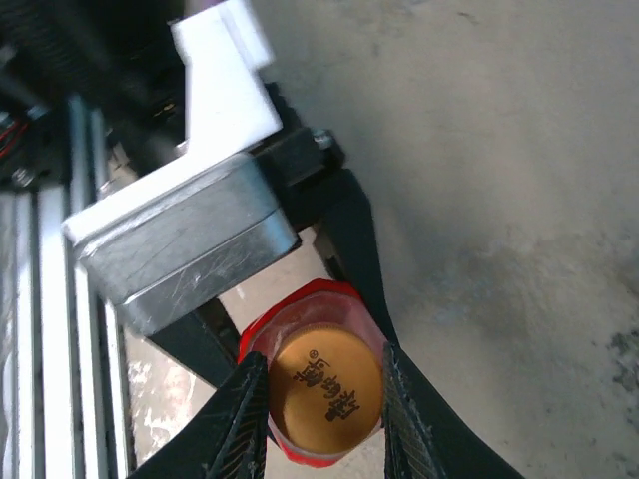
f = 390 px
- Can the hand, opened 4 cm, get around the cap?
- Yes
